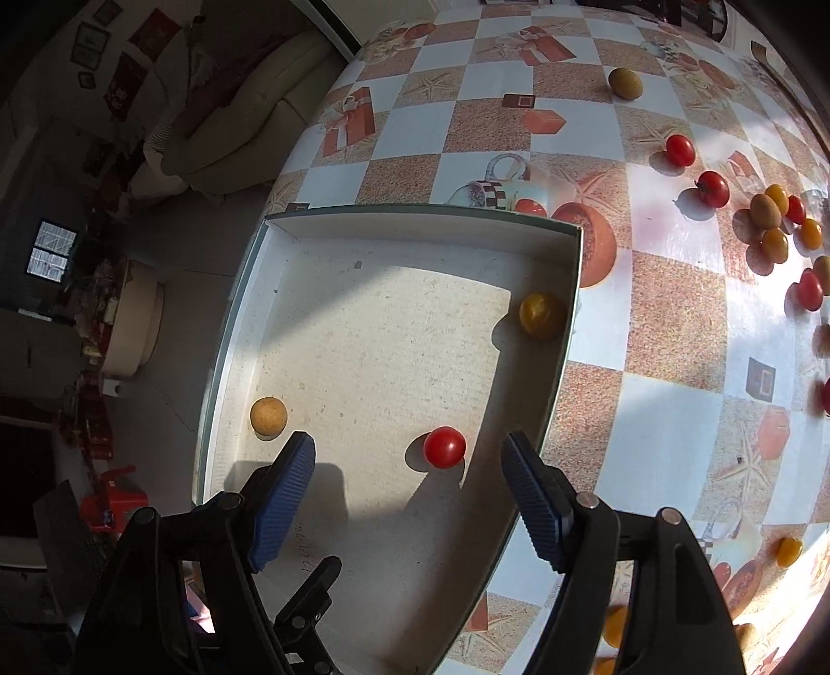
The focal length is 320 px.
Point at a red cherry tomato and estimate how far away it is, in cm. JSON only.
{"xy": [445, 446], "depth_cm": 14.1}
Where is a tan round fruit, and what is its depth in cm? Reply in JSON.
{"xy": [269, 416], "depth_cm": 18.5}
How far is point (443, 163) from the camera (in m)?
0.192
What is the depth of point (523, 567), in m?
0.131
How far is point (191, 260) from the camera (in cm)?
146.5
